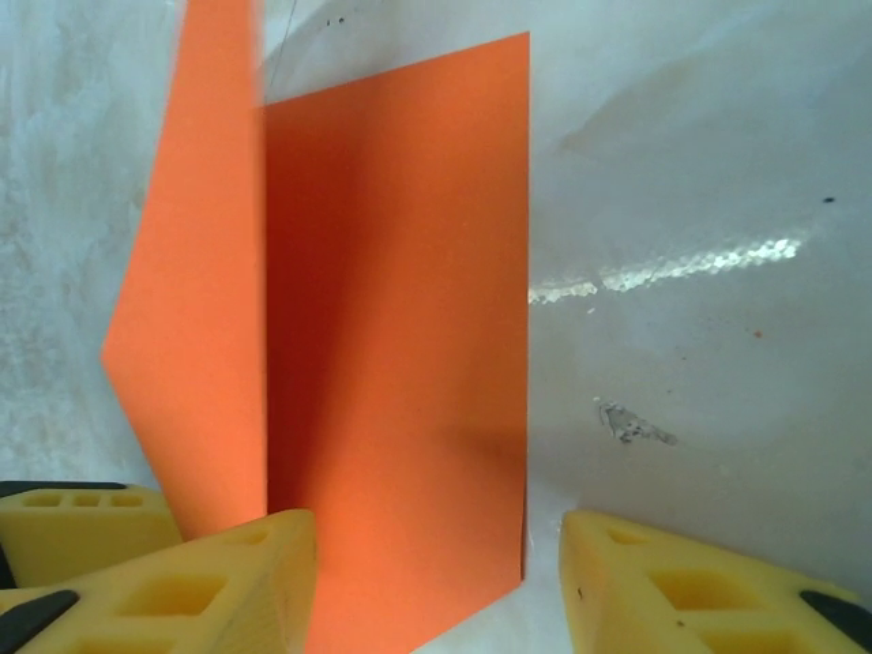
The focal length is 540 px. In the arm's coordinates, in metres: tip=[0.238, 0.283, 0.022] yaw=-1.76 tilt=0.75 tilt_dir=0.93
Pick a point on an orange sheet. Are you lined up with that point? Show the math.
Orange sheet: pixel (398, 169)
Spot straight below the gripper: (488, 504)
Gap right in the image ≈ -0.020 m
Gap up in the image ≈ 0.064 m
Image right, in the arm's axes = (cos(yaw), sin(yaw)) = (cos(-1.76), sin(-1.76)) = (-0.188, -0.982)
Image up, in the arm's axes = (-sin(yaw), cos(yaw)) = (0.982, -0.188)
Move = gap right × image right + gap up × image up = -0.020 × (-0.188, -0.982) + 0.064 × (0.982, -0.188) = (0.067, 0.008) m
Goal = tip + move = (0.238, 0.283) + (0.067, 0.008) = (0.305, 0.291) m
Distance to move = √(0.067² + 0.008²) = 0.067 m
Lined up (within 0.02 m)? 0.067 ≥ 0.02, so no
